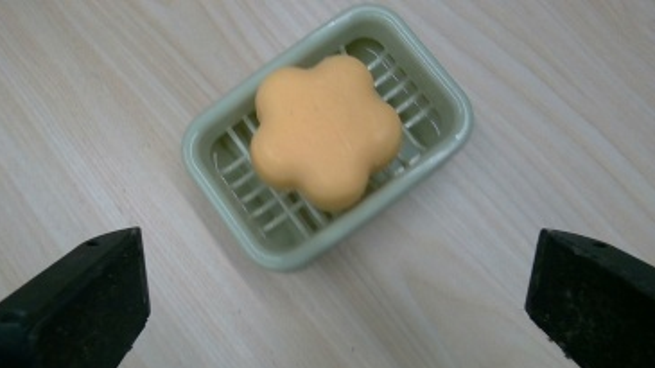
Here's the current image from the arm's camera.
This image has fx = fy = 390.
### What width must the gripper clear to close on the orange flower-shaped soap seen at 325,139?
about 6.0 cm

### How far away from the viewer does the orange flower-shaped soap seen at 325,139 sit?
about 15.9 cm

